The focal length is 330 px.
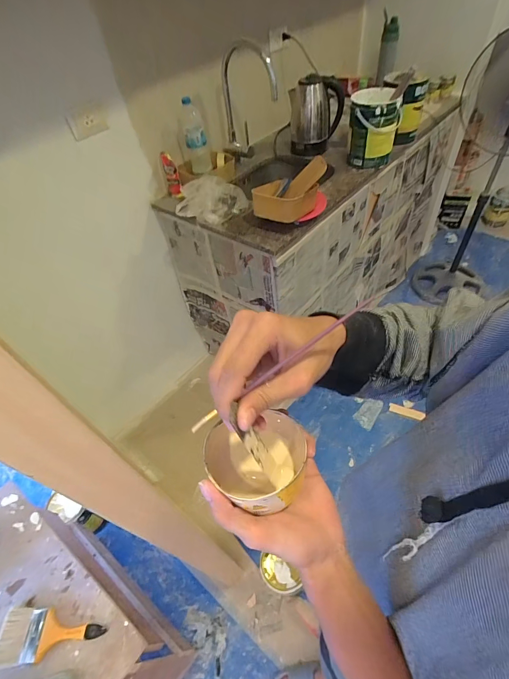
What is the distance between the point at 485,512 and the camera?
9.31 inches

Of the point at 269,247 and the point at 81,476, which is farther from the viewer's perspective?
the point at 269,247

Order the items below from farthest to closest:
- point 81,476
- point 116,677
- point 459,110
point 459,110 → point 116,677 → point 81,476

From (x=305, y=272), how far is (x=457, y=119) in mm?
1754

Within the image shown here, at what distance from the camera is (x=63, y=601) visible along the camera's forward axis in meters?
0.74

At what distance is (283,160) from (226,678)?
2061mm

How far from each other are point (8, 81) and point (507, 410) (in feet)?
4.33

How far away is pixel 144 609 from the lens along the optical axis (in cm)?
100.4

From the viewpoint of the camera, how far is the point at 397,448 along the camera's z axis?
38.5 centimetres

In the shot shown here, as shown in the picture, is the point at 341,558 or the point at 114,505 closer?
the point at 341,558

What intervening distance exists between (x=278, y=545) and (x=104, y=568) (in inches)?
46.48

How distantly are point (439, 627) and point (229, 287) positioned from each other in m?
1.27

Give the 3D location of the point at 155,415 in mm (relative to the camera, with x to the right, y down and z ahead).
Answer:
(-536, 419, 1794)

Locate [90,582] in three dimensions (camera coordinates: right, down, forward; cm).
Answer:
(-39.4, 58.5, 76.0)

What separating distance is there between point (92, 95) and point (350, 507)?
125.9 centimetres

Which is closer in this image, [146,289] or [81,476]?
[81,476]

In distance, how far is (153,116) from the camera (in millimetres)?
1230

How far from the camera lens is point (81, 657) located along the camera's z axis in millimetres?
666

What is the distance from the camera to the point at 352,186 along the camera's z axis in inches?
55.25

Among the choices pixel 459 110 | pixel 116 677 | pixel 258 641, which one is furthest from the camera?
pixel 459 110

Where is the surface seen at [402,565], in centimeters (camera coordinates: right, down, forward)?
(14.1, 21.5, 29.4)

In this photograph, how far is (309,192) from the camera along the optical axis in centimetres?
111.9

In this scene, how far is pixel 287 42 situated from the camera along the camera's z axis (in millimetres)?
1863
